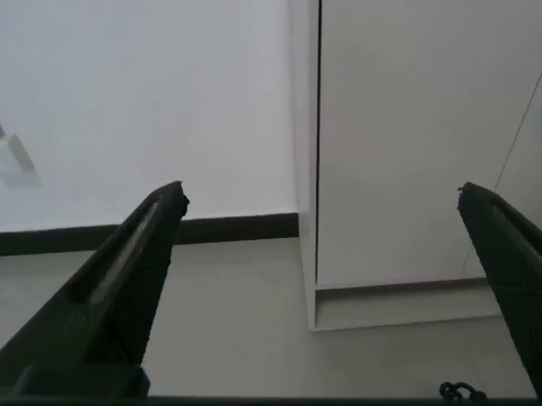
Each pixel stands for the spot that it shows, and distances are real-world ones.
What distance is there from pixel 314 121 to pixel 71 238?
0.539 meters

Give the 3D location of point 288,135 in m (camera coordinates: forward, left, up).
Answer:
(0.572, -0.028, 0.104)

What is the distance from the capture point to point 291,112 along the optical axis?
1.801 ft

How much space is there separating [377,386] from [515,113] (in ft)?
1.236

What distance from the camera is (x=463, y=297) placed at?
0.557 m

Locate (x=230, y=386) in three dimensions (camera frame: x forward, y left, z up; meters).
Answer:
(0.497, 0.054, -0.249)

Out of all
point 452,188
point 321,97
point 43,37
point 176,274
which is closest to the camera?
point 321,97

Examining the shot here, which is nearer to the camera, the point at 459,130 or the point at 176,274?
the point at 459,130

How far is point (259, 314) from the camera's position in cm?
57.7

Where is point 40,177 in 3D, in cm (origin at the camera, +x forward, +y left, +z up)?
(60.4, 36.6, 4.0)

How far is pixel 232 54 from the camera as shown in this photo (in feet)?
1.647

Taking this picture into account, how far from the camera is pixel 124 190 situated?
2.044 ft

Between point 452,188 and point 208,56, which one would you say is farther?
point 208,56

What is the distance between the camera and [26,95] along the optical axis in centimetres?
53.0

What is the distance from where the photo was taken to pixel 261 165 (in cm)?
60.3

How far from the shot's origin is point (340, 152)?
0.348 m

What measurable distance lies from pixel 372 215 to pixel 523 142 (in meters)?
0.168

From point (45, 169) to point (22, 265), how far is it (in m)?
0.206

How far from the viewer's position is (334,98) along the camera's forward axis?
31.4 centimetres

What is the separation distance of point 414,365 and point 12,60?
684mm

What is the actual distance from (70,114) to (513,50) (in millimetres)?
552

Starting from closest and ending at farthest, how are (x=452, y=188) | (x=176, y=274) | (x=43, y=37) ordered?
(x=452, y=188)
(x=43, y=37)
(x=176, y=274)

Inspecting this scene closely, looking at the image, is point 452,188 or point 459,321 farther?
point 459,321
